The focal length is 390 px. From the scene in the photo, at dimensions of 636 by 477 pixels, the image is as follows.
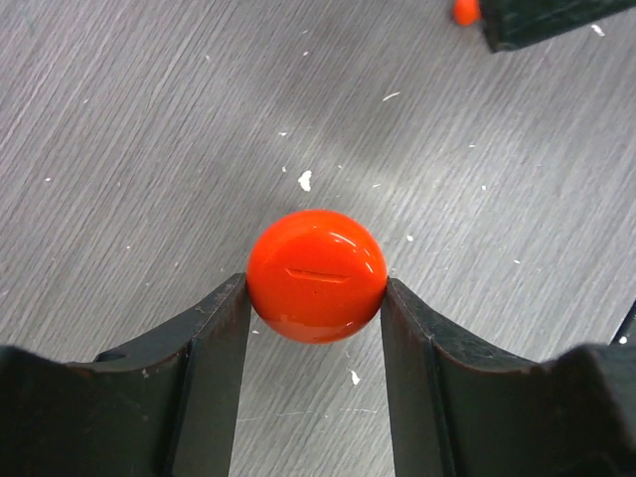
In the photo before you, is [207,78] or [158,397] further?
[207,78]

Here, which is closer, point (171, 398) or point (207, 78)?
point (171, 398)

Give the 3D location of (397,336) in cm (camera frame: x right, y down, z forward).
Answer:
(2.3, 2.8, 11.2)

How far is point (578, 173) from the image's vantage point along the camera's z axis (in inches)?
8.41

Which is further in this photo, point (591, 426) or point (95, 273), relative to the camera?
point (95, 273)

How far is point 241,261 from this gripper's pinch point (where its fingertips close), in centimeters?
6.4

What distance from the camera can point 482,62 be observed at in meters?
0.211

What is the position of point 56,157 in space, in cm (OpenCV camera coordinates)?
(-13.3, -4.2, 19.6)

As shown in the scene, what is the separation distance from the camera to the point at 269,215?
20.3cm

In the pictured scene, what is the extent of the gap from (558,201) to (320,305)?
6.35 inches

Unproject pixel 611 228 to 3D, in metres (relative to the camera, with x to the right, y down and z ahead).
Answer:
(0.164, -0.007, 0.215)

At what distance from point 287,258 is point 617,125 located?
0.690ft

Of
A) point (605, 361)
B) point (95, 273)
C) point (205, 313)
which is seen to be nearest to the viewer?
point (605, 361)

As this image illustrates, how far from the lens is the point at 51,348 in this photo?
0.195m

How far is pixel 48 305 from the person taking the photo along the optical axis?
7.67 inches

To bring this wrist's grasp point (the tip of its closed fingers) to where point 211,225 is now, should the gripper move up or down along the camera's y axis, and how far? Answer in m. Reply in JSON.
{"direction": "up", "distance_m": 0.025}

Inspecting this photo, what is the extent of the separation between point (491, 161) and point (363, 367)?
0.130 meters

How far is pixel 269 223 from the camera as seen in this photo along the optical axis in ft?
0.665

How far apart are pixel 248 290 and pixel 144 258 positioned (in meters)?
0.090

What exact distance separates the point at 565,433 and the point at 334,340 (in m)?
0.100

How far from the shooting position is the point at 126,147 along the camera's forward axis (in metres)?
0.198

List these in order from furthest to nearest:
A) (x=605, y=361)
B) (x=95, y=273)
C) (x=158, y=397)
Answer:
(x=95, y=273), (x=158, y=397), (x=605, y=361)

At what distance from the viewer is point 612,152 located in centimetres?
21.5

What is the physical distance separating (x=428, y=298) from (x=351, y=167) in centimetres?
8.1

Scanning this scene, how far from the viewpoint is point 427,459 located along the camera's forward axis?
0.272ft

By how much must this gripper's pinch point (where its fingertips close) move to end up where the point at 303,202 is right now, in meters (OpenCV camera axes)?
(-0.005, -0.037, 0.054)

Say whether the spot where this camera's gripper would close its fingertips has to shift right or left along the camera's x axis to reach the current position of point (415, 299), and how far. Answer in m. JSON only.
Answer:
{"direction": "right", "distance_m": 0.031}
